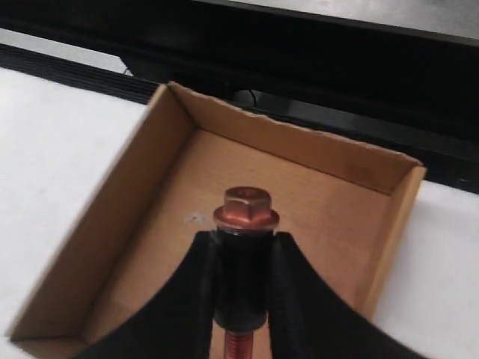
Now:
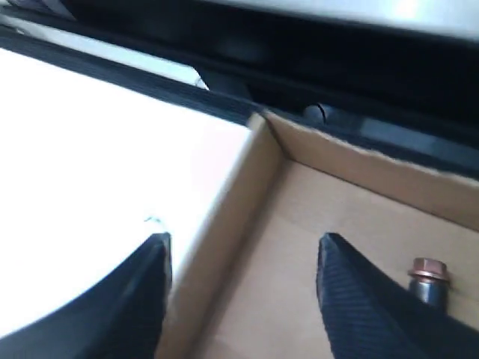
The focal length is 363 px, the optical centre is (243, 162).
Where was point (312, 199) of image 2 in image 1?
[214, 163]
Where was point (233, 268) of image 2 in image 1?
[137, 232]
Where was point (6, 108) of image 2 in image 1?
out of view
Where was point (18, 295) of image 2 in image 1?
out of view
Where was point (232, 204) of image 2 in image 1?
[131, 169]
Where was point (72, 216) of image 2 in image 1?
out of view
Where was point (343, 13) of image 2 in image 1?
out of view
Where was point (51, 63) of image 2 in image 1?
out of view
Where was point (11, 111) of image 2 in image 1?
out of view
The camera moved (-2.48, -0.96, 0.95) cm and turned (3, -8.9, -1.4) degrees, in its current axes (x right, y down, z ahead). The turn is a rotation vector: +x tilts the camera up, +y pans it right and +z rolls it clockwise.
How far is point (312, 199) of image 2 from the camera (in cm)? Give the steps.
In image 1: (214, 163)
Lens distortion: small
Without the rotation = (214, 163) rotated by (-3, 8.9, 1.4) degrees = (270, 182)
Disparity in x = 270 - 312 = -42 px
Pixels from centre = 270 - 243 = 27 px
Depth = (focal length * move right - pixels from centre * move ahead) / disparity = (363 * (-2.48) - 27 * 0.95) / (-42) = (-900.24 - 25.65) / (-42) = -925.89 / (-42) = 22.0 cm
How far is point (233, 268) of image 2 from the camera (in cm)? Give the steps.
In image 1: (137, 232)
Lens distortion: small
Without the rotation = (137, 232) rotated by (-3, 8.9, 1.4) degrees = (193, 247)
Disparity in x = 193 - 233 = -40 px
Pixels from centre = 193 - 243 = -50 px
Depth = (focal length * move right - pixels from centre * move ahead) / disparity = (363 * (-2.48) - (-50) * 0.95) / (-40) = (-900.24 - (-47.5)) / (-40) = -852.74 / (-40) = 21.3 cm
